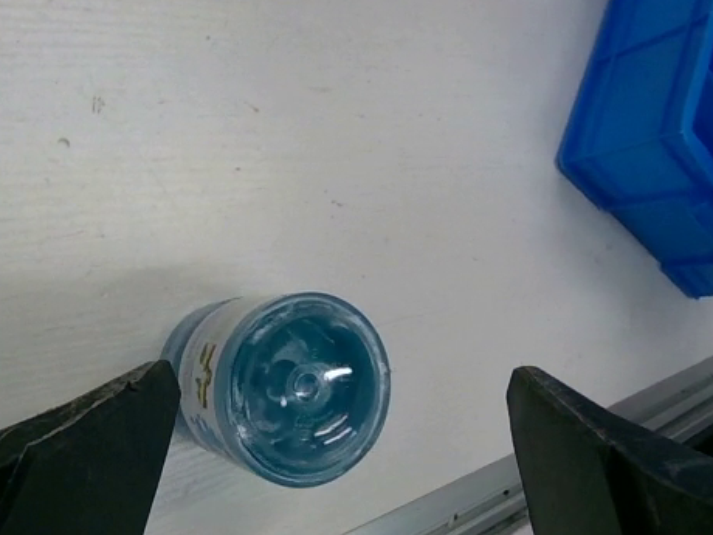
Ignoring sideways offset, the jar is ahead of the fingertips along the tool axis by 0.02 metres.
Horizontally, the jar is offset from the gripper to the left.
